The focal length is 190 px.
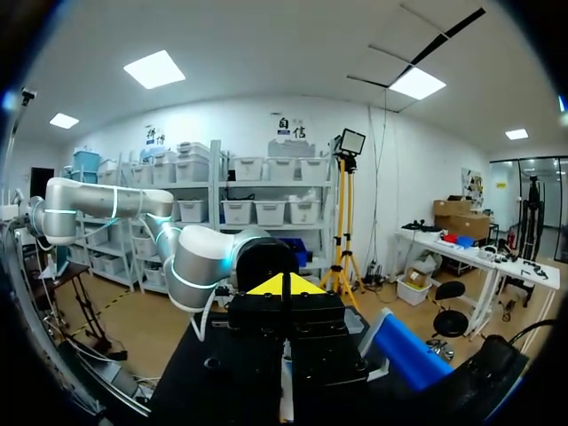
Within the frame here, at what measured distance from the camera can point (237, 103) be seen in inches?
86.48

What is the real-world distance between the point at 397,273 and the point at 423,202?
125.7 cm

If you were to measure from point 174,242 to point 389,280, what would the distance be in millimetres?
2832

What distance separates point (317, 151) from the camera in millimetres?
2321

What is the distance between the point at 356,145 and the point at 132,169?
247.9 cm

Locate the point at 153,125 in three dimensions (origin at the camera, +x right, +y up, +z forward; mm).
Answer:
(-2019, 1235, 2086)

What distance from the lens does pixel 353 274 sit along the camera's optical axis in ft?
7.831

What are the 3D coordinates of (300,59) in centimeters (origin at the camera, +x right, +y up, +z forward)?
(12.6, 151.6, 146.8)

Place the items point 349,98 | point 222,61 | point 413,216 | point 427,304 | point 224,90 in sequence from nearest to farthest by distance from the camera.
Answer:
point 222,61
point 427,304
point 224,90
point 349,98
point 413,216

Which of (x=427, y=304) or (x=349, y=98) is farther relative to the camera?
(x=349, y=98)

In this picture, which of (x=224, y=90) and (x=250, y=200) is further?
(x=224, y=90)

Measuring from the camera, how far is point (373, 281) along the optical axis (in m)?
2.317

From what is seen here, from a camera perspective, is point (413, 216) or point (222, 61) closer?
point (222, 61)

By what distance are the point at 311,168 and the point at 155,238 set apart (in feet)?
5.084

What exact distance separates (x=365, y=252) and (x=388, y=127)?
1939 millimetres

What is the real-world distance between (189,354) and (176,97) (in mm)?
2808

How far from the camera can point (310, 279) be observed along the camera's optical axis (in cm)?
200.0

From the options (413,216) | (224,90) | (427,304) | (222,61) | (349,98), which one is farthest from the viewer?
(413,216)

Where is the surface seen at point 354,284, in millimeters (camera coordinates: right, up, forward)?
(923, -1066, 2330)

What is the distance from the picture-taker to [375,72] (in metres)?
1.525

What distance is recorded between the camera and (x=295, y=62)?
1.528 metres

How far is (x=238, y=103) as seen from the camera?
2198 mm

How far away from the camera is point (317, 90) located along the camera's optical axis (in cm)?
209.6
